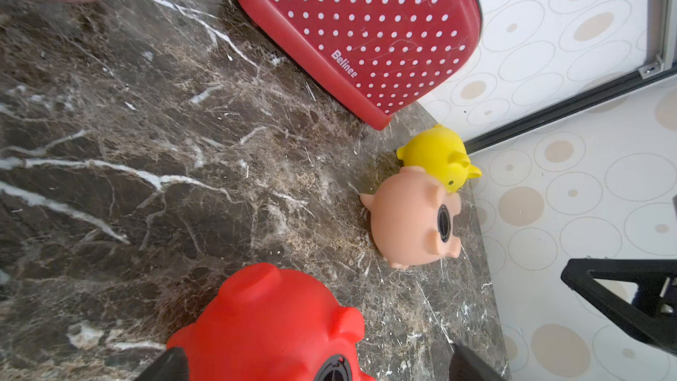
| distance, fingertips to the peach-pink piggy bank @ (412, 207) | 10 inches. |
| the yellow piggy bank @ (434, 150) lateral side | Right. |
